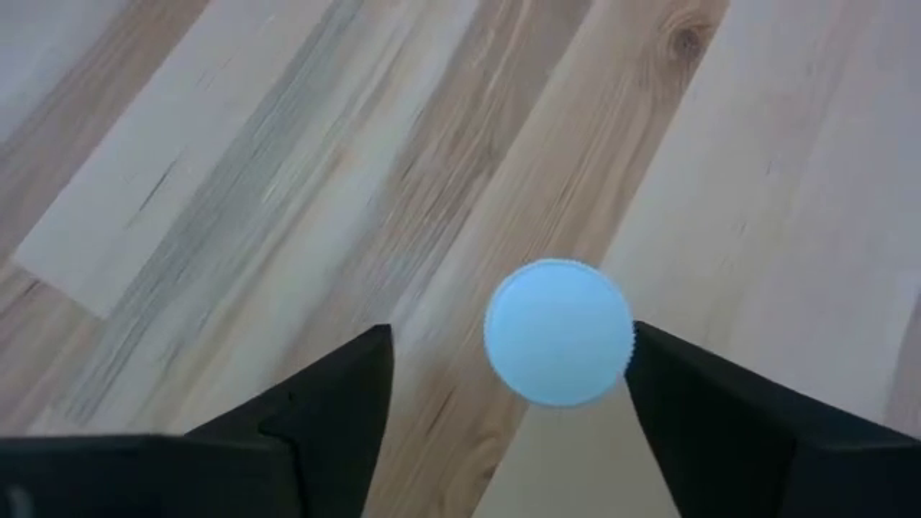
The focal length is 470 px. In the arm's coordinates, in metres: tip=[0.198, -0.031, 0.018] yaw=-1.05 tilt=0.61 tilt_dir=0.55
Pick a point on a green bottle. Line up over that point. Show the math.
Green bottle: pixel (559, 334)
Spot straight below the gripper: (508, 344)
Offset right in the image ≈ 0.008 m
Offset up in the image ≈ -0.001 m
Image right, in the arm's axes = (cos(yaw), sin(yaw)) = (cos(-1.05), sin(-1.05)) = (0.498, -0.867)
Image up, in the arm's axes = (-sin(yaw), cos(yaw)) = (0.867, 0.498)
Move = offset right × image right + offset up × image up = 0.008 × (0.498, -0.867) + (-0.001) × (0.867, 0.498) = (0.003, -0.007) m
Goal = tip + move = (0.198, -0.031) + (0.003, -0.007) = (0.201, -0.038) m
Length of the move = √(0.003² + (-0.007)²) = 0.008 m
Lined up already (within 0.02 m)? 0.008 < 0.02, so yes
